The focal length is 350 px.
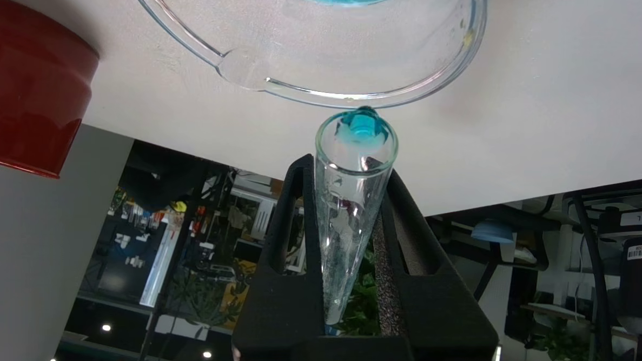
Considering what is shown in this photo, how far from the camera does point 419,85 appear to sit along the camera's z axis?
0.347 feet

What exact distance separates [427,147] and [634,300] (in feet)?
0.611

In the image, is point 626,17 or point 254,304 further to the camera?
point 626,17

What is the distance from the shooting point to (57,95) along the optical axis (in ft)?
0.678

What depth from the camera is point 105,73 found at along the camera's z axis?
27.6 cm

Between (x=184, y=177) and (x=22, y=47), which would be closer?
(x=22, y=47)

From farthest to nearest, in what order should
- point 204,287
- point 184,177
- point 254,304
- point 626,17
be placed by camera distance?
1. point 204,287
2. point 184,177
3. point 626,17
4. point 254,304

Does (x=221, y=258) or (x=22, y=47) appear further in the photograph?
(x=221, y=258)

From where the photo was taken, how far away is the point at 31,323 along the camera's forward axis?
655 mm

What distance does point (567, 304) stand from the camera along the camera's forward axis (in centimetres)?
274.2

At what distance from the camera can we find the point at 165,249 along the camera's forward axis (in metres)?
3.153

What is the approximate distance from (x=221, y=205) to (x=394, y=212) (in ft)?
7.738

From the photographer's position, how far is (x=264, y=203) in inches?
114.59

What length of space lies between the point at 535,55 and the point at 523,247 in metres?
2.606

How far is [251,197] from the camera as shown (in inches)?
111.03

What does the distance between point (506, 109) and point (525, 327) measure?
3.286 metres

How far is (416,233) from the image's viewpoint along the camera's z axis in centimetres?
9.6

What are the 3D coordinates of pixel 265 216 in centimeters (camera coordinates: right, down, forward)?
(-46.7, 30.2, 292.3)

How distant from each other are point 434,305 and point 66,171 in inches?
30.12

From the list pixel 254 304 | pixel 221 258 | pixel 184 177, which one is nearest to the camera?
pixel 254 304

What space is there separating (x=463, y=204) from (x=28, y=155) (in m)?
0.374

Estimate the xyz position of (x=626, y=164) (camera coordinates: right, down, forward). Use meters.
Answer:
(0.173, -0.009, 0.200)

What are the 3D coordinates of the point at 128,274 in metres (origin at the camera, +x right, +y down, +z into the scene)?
(-1.770, 0.866, 3.156)
